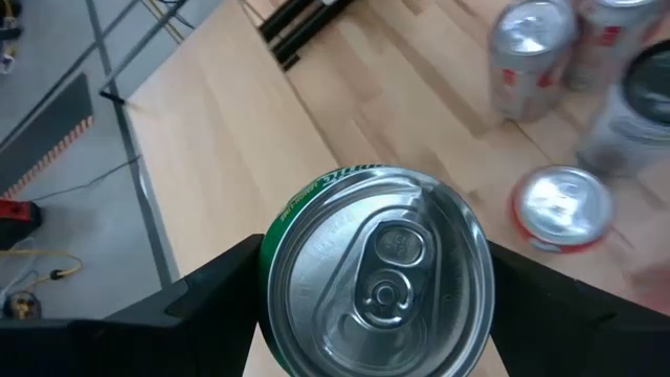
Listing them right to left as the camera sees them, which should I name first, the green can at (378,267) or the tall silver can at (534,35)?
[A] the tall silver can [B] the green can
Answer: [A]
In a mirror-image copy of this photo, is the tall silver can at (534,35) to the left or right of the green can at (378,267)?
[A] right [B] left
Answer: [B]
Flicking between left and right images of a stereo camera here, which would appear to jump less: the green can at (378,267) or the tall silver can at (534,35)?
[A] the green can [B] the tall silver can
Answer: [B]
